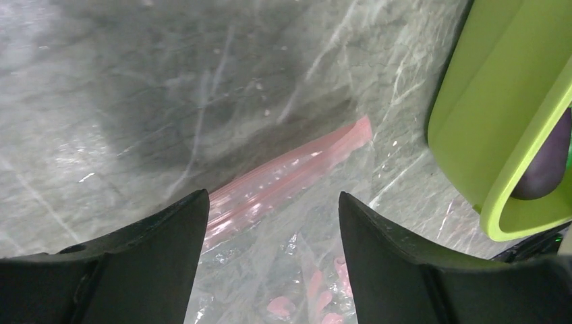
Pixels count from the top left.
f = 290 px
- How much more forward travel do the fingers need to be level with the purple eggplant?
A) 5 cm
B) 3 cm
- A)
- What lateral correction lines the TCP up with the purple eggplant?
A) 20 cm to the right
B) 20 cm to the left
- A)
